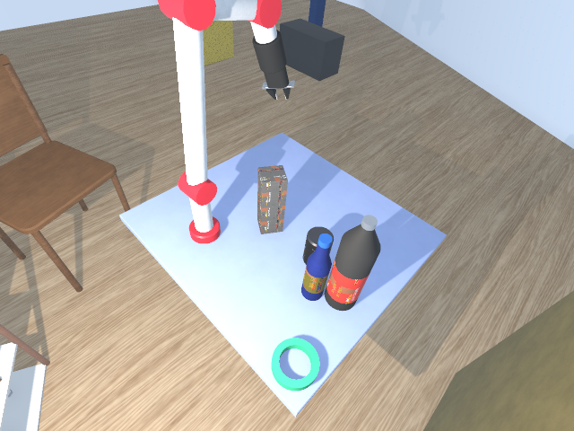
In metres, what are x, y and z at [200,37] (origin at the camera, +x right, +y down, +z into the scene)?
(-0.161, -0.331, 0.603)

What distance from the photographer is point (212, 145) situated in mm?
2358

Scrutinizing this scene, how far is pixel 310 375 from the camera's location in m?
0.72

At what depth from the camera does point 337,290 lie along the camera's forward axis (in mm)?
799

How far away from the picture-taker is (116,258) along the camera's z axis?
5.441ft

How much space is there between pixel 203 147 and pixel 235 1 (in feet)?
0.99

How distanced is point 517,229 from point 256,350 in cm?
196.4

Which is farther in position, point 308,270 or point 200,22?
point 308,270

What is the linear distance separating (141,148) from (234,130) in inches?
26.98

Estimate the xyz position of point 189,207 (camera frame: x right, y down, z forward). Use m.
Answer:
(-0.319, -0.025, 1.065)

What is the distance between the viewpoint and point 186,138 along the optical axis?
2.413 feet

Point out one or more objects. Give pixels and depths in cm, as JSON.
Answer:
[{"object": "bottle", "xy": [317, 269], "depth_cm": 76.6}, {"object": "box", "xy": [271, 198], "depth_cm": 90.6}]

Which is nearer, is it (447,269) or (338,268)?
(338,268)

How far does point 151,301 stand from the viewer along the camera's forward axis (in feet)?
4.97

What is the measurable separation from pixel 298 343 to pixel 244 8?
0.73 metres

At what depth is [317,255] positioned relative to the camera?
29.52 inches

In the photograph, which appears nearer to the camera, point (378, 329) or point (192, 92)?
point (192, 92)

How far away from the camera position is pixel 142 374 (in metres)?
1.30
